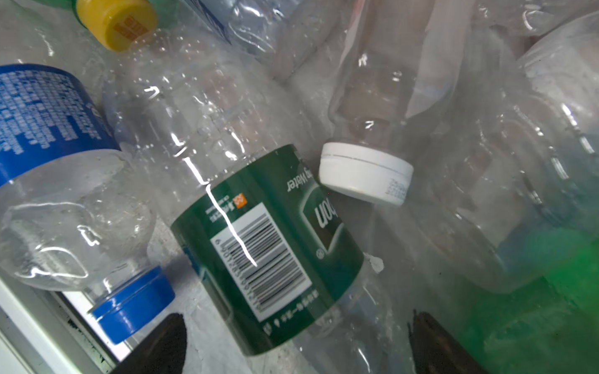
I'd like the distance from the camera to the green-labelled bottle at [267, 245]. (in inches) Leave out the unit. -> 3.9
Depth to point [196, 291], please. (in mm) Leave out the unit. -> 159
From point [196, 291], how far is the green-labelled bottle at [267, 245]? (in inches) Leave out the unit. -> 3.3
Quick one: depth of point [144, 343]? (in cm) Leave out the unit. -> 8.1
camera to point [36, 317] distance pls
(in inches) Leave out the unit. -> 6.4
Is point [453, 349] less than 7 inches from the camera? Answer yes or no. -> yes
